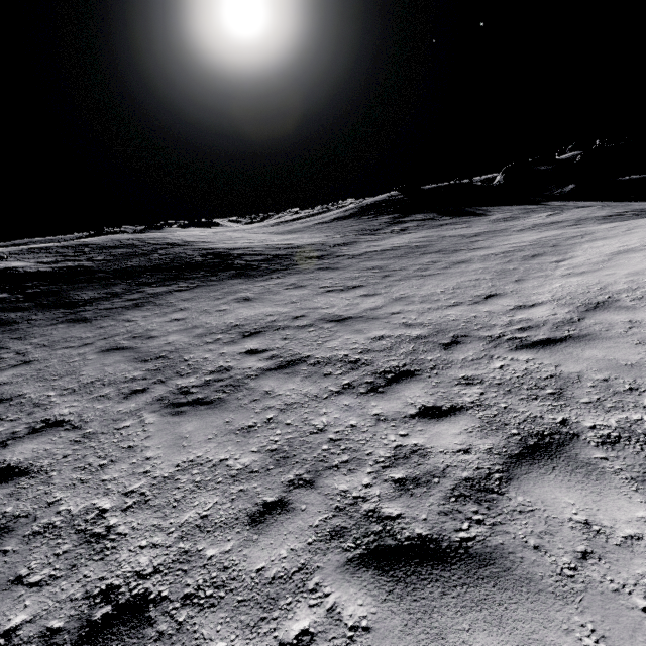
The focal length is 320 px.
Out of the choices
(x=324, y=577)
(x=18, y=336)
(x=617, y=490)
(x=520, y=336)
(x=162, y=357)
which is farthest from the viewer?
(x=18, y=336)

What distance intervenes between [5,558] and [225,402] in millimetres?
2768

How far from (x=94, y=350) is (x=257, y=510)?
24.2 ft

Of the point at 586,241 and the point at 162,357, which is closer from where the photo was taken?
the point at 162,357

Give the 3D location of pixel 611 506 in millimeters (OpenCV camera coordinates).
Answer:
(2276, 1447, 2551)

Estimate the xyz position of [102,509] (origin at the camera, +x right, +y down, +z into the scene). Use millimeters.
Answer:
(-2410, 2035, 3529)

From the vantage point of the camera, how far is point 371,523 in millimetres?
2855

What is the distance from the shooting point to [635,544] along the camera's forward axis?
7.43ft

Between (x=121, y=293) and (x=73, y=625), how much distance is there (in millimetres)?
13364

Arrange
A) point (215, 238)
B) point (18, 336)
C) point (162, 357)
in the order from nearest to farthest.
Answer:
point (162, 357) < point (18, 336) < point (215, 238)

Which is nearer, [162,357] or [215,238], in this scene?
[162,357]

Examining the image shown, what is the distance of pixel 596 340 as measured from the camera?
4.79m

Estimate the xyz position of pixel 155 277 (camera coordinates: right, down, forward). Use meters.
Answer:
(-7.87, -2.16, 15.22)

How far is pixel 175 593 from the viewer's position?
2592 mm

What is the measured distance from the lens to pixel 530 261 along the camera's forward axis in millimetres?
9812

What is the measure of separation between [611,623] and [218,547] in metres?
2.83

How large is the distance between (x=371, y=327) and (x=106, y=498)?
5351mm

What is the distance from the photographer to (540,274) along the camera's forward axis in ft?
28.2

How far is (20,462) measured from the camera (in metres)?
4.54

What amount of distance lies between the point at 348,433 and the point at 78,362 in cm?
717

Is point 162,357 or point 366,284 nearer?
point 162,357

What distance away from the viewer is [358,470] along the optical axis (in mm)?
3467

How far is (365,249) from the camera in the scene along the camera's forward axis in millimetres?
16578
